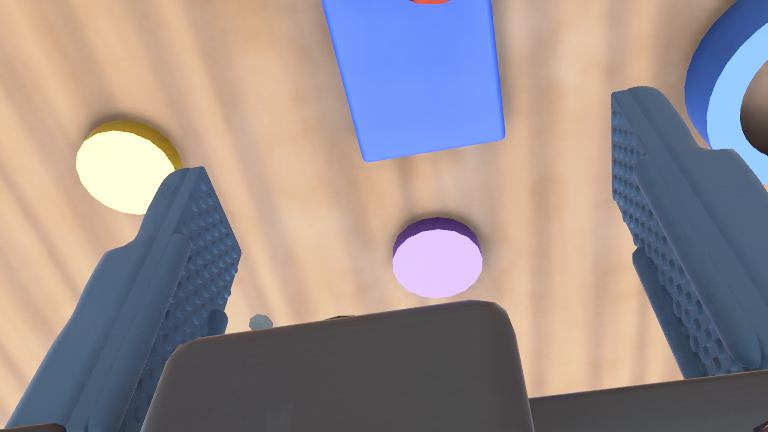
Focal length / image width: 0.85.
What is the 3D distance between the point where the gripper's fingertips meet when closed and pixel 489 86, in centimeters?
6.7

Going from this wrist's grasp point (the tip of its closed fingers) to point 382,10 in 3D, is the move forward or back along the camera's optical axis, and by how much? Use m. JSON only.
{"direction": "forward", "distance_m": 0.038}

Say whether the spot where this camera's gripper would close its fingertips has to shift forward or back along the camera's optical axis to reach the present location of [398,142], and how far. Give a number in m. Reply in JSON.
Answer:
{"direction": "forward", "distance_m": 0.065}

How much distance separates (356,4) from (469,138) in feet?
0.193

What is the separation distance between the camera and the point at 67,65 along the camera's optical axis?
0.221 metres

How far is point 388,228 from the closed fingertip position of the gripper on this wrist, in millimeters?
103

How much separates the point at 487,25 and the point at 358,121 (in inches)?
2.04

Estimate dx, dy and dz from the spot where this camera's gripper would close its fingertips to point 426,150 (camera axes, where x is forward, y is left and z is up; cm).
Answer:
(6.7, -0.8, 1.4)

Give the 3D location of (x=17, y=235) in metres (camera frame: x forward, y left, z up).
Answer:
(0.265, 0.149, -0.008)

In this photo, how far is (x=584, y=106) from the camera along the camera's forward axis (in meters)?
0.227

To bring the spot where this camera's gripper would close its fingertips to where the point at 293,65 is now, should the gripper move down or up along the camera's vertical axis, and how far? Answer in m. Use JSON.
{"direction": "up", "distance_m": 0.042}

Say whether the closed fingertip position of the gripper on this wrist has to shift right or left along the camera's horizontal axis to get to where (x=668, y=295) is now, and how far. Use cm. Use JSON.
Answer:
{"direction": "right", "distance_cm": 4.7}

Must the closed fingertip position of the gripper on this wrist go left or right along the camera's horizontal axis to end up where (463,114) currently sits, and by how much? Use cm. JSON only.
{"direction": "right", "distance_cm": 2.0}

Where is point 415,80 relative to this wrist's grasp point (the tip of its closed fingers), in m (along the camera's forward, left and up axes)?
(0.051, -0.004, 0.034)

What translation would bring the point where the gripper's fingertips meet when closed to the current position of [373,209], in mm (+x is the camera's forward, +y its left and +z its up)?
(97, 10, -6)

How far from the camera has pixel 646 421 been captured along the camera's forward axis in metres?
0.067

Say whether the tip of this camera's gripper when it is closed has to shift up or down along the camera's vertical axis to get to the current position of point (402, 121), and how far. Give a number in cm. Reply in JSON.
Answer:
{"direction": "up", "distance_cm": 2.3}

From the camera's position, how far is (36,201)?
255mm

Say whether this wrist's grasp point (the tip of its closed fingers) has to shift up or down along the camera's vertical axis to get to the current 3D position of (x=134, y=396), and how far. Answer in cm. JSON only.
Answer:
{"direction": "down", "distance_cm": 3.9}

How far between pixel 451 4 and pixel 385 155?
0.184 feet
